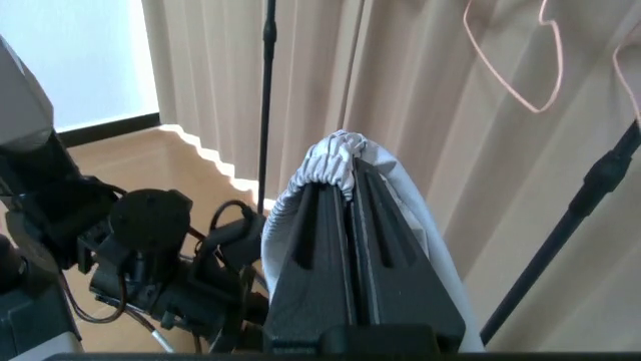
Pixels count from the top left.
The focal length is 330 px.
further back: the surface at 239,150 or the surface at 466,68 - the surface at 239,150
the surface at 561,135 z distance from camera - 0.6 m
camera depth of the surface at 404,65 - 0.7 m
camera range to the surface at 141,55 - 1.7 m
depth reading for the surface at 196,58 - 1.3 m
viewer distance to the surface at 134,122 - 1.8 m
